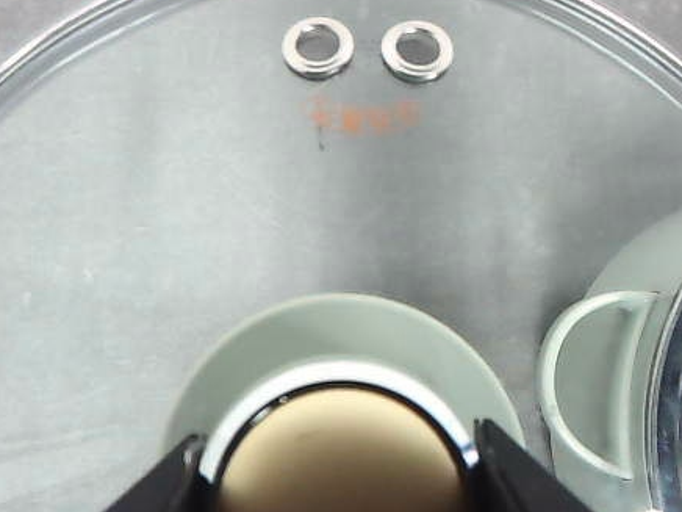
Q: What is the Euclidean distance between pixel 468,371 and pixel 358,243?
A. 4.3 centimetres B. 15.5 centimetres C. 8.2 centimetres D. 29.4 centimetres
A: D. 29.4 centimetres
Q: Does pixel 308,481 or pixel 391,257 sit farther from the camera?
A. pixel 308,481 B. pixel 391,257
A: B. pixel 391,257
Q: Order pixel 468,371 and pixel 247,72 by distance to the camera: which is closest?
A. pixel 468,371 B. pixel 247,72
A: A. pixel 468,371
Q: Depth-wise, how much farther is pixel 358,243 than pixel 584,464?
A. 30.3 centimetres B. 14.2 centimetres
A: B. 14.2 centimetres
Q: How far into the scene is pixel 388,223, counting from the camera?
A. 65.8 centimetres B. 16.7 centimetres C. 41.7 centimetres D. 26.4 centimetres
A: C. 41.7 centimetres
